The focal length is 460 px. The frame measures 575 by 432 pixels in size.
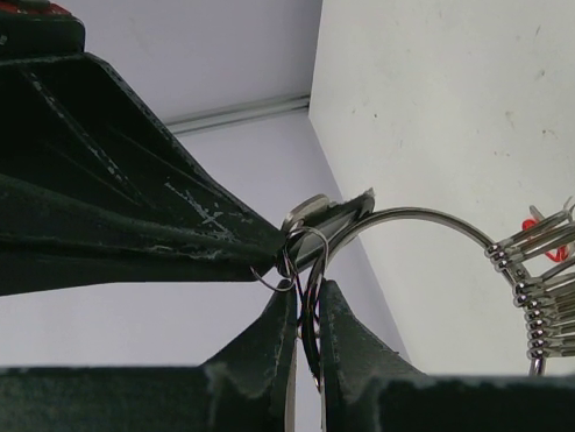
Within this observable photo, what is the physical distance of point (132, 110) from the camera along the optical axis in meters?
0.135

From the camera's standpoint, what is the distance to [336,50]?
2.289ft

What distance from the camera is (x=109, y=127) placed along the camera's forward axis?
0.137 m

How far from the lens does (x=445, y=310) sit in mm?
563

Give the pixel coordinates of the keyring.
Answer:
(430, 217)

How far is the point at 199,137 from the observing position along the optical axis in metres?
0.935

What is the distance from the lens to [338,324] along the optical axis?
0.102 metres

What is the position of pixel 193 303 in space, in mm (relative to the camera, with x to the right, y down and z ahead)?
(-159, 149, 784)

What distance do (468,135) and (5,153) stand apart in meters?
0.399

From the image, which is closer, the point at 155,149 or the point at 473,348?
the point at 155,149

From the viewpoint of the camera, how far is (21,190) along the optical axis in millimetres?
99

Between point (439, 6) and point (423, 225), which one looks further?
point (423, 225)

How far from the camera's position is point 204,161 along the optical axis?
91.1 centimetres

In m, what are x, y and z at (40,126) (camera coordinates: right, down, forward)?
(-0.065, -0.024, 0.124)

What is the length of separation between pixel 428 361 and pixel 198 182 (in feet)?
2.012

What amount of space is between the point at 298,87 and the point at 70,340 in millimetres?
630

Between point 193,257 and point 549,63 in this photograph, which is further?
point 549,63

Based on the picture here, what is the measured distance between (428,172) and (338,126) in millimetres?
288
